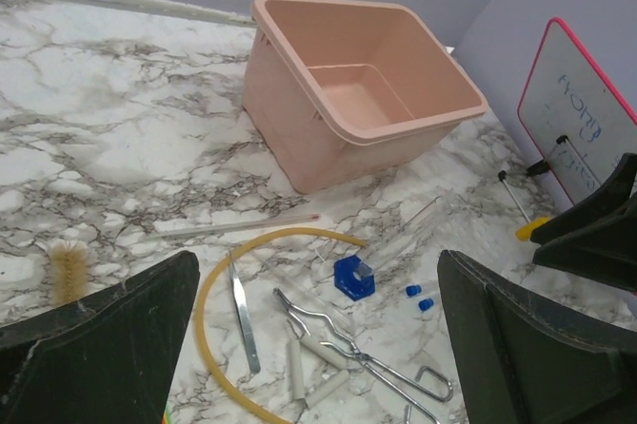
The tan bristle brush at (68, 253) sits 11.4 inches from the gripper's fingertips.
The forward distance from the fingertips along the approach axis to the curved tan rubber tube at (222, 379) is 1.4 inches.
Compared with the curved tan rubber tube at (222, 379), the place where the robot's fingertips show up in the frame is higher.
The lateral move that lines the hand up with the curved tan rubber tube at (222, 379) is 3.8 inches left.
